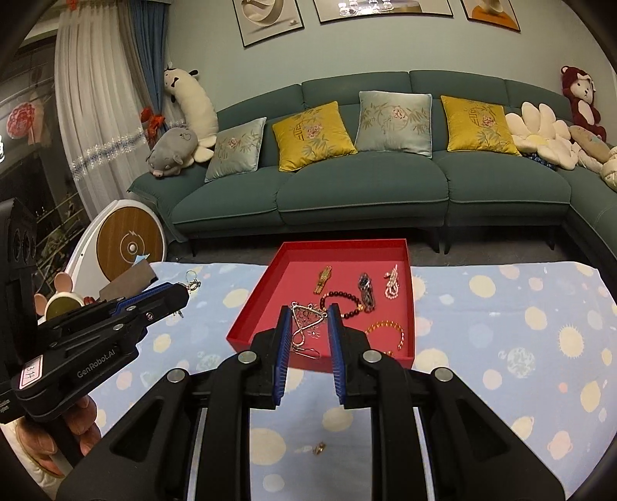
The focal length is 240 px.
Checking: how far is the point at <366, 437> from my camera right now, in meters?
0.191 m from the camera.

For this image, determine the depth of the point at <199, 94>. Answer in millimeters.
1482 mm, roughly.

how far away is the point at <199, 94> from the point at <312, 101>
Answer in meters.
Somewhere around 0.976 m.

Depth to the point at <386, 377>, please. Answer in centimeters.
Close to 6.3 cm.

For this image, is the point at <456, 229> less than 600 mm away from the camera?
No

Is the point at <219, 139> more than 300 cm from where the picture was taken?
No

